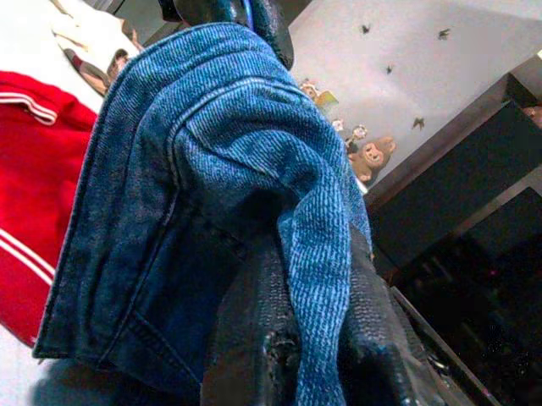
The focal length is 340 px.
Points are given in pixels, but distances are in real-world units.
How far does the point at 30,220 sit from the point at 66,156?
11.4 cm

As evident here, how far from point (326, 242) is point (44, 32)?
2.252ft

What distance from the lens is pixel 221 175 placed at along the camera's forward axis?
89 millimetres

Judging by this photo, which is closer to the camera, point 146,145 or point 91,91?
point 146,145

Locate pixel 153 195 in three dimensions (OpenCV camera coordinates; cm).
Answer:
(-3.8, -0.1, 11.3)

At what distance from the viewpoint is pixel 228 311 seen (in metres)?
0.06

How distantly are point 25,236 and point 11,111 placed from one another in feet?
0.54

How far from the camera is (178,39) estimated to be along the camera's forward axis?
0.10 meters

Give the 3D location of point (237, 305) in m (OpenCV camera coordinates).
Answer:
(-0.006, 0.020, 0.063)

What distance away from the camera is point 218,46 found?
99mm

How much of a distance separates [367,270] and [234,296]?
2.7 centimetres

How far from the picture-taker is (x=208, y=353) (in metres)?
0.06

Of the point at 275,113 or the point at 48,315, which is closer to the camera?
the point at 275,113

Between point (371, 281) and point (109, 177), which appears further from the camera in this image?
point (109, 177)

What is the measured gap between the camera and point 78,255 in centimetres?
13.0

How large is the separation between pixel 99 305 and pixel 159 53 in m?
0.10

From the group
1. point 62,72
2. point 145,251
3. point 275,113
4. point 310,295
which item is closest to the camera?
point 310,295

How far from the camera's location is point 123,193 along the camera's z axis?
117mm

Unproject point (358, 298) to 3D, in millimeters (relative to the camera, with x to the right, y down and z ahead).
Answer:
(16, 18, 62)

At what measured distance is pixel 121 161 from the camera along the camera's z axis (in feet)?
0.37

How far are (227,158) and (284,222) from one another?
0.081 ft

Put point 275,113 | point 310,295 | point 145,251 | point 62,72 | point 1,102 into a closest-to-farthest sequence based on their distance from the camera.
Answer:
point 310,295 < point 275,113 < point 145,251 < point 1,102 < point 62,72

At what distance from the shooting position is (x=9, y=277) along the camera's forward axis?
220 mm
